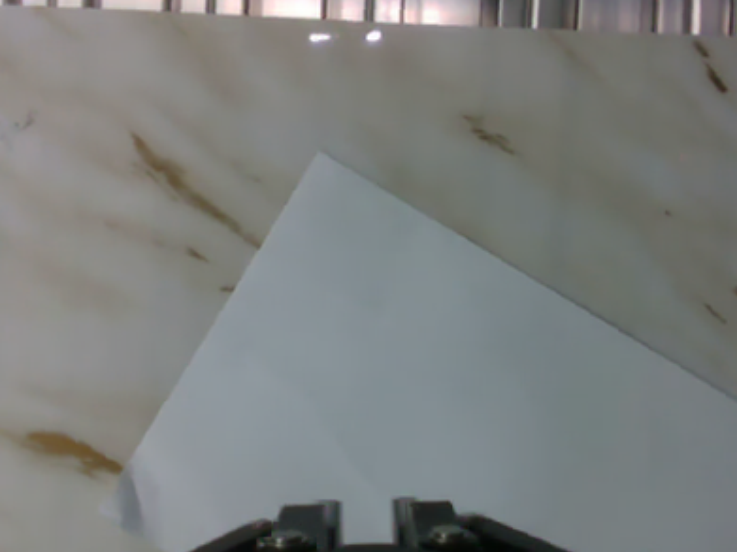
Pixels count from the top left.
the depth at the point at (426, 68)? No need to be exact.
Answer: 43 cm
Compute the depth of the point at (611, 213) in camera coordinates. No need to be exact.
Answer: 42 cm
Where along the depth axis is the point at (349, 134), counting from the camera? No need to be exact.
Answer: 43 cm
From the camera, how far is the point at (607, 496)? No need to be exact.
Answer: 42 cm
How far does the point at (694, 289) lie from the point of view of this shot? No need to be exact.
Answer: 42 cm
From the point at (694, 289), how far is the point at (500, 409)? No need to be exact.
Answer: 11 cm
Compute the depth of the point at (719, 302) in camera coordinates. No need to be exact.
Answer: 42 cm
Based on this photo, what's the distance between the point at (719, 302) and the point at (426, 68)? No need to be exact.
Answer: 19 cm
